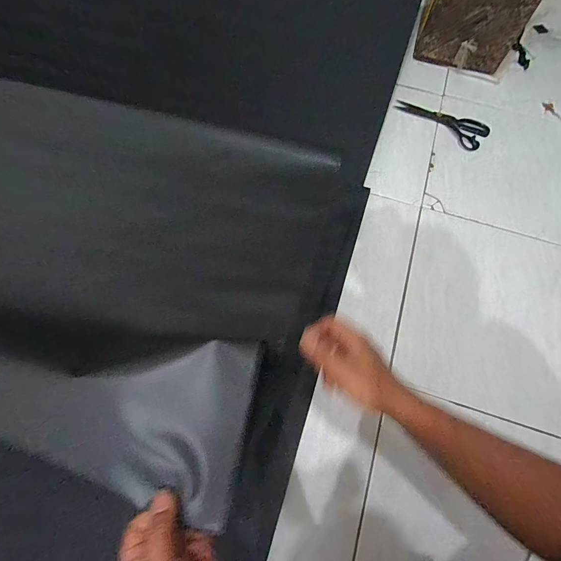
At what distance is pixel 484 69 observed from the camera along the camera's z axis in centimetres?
86.1

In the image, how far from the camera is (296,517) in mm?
454

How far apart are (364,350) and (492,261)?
18.84 inches

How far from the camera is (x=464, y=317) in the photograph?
23.40 inches

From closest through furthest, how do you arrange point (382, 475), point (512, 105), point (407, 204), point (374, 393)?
1. point (374, 393)
2. point (382, 475)
3. point (407, 204)
4. point (512, 105)

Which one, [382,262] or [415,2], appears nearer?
[382,262]

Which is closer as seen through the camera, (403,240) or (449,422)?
(449,422)

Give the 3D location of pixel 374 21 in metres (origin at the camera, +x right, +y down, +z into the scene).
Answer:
(0.221, -0.600, 0.745)

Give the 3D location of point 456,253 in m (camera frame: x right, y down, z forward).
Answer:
(0.372, -0.056, 0.651)

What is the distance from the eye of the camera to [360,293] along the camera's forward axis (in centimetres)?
61.2

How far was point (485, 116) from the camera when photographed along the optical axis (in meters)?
0.81

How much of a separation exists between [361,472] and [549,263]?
22.31 inches

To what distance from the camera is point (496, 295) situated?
2.001 ft

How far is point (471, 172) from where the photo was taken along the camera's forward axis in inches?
29.02

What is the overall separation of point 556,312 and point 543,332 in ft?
0.18

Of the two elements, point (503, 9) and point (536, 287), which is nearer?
point (536, 287)

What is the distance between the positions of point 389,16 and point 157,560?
1.01 m

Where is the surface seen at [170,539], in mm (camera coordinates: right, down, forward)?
(-87, 208, 246)

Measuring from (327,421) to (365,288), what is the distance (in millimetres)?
259

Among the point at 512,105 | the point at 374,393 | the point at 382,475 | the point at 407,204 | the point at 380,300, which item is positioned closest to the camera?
the point at 374,393

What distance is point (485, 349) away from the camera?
1.867 feet

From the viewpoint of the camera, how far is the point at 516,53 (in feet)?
2.86

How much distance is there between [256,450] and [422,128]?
2.681 ft
